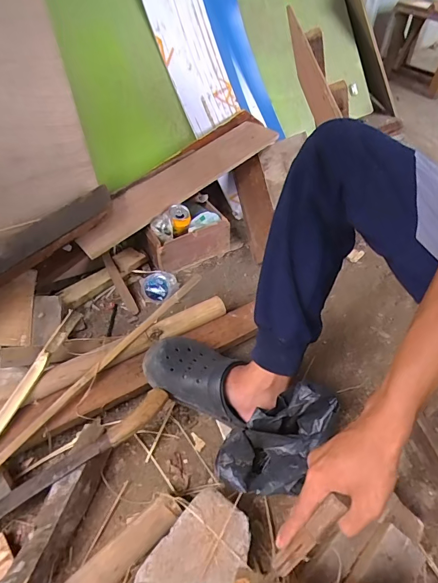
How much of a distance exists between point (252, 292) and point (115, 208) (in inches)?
14.90

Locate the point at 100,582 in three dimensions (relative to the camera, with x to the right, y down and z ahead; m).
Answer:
(-0.162, 0.398, 0.523)

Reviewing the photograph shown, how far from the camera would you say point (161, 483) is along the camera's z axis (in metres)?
0.644

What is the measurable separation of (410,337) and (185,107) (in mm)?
1001

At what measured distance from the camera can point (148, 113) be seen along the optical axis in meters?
1.030

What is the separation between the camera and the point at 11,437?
62.6 centimetres

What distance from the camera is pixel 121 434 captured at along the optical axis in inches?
24.34

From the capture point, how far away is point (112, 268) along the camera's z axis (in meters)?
0.918

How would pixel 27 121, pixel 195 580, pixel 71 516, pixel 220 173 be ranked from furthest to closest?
pixel 220 173, pixel 27 121, pixel 71 516, pixel 195 580

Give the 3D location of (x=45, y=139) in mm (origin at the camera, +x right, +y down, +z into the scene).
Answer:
(-357, -314, 789)

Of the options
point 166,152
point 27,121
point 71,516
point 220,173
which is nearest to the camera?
point 71,516

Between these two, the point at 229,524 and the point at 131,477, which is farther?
the point at 131,477

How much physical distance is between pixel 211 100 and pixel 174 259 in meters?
0.517

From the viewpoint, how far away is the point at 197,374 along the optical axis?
66.4cm

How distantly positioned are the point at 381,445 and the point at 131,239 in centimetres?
72.6

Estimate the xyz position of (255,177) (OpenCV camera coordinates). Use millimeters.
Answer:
(103, -322, 1075)

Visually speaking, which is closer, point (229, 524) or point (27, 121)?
point (229, 524)

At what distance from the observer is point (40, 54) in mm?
760

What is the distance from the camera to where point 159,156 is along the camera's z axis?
128.5 cm

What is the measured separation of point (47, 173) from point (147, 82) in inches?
12.28

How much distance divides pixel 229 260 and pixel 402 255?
565 mm

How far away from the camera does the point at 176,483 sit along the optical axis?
2.113ft

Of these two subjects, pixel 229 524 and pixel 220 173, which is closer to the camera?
pixel 229 524
